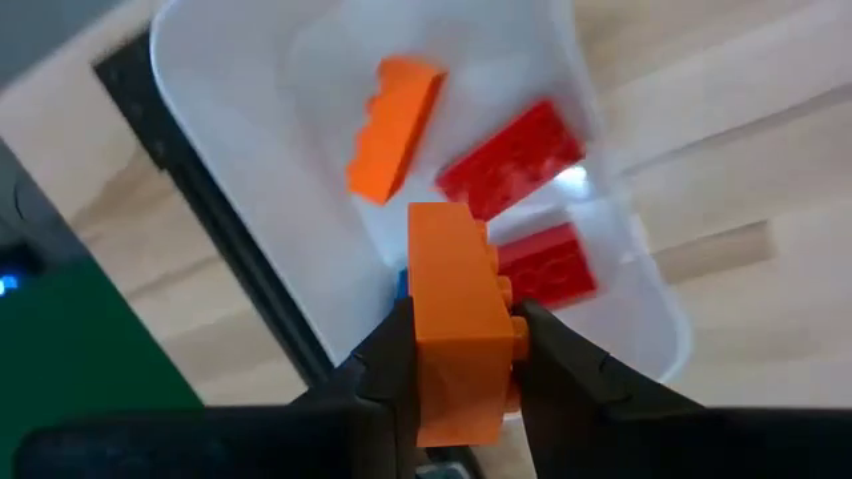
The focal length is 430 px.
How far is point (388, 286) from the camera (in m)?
0.253
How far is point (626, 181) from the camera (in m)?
0.215
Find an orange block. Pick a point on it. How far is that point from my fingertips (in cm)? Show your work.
Where the fingertips would meet: pixel (469, 319), depth ~ 11.0 cm
Orange block: pixel (401, 105), depth ~ 18.5 cm
Ahead = object depth - fingertip depth = 18.5 - 11.0 = 7.5 cm
Right of the fingertips ~ -2.2 cm
Down from the fingertips ~ -7.8 cm
Straight-line distance = sqrt(ahead**2 + right**2 + down**2) = sqrt(7.5**2 + (-2.2)**2 + (-7.8)**2) = 11.0 cm
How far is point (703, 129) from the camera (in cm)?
20.0
